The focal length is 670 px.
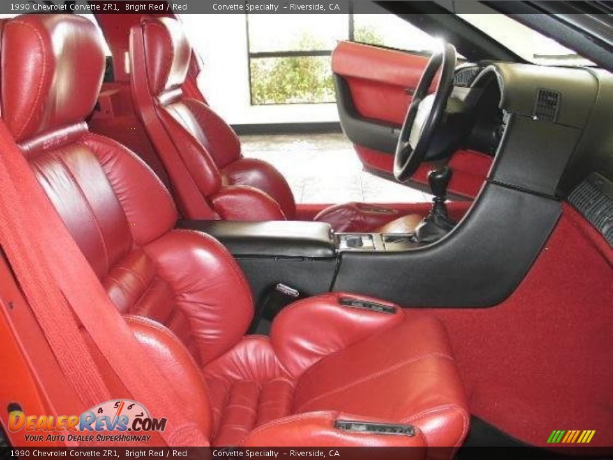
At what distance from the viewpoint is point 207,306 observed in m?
1.65

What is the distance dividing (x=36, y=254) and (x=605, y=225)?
3.74 ft

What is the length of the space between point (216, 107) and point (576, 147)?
642 centimetres

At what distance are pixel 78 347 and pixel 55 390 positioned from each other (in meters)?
0.08

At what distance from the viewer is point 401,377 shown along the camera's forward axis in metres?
1.45

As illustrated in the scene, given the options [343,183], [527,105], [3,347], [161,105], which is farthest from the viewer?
[343,183]

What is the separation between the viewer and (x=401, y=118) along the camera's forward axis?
2982 mm

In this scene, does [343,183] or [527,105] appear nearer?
[527,105]

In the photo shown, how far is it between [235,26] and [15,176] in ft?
21.4

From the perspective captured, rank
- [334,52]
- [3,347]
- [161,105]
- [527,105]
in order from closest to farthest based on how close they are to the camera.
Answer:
[3,347]
[527,105]
[161,105]
[334,52]

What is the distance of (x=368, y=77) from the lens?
117 inches

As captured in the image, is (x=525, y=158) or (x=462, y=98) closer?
(x=525, y=158)

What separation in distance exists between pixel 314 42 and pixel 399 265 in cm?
594

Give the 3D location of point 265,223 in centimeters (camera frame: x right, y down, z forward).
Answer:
(-13, -2, 206)

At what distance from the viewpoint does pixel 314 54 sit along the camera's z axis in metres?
7.40

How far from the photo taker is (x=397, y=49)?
9.82ft

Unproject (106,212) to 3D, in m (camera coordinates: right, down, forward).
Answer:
(-0.45, -0.04, 1.52)

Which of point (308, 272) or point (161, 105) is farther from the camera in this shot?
point (161, 105)

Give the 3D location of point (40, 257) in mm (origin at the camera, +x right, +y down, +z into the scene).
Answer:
(-432, 45, 1087)

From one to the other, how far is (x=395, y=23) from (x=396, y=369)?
6.23m

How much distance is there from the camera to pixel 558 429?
1.79 meters

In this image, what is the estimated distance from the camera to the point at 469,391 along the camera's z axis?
6.07 ft

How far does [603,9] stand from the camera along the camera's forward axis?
123cm
